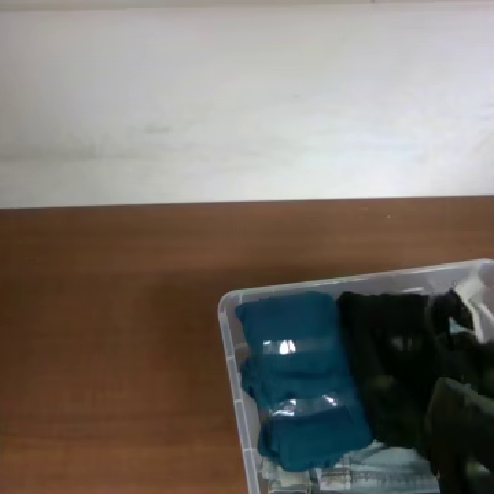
which way to nudge the arm for the container at (235, 371), left or right
Format: JSON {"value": "right"}
If the hand keeps moving straight where it points, how far until the fingertips are level with the container at (235, 371), in centimetres? Format: JSON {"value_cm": 32.4}
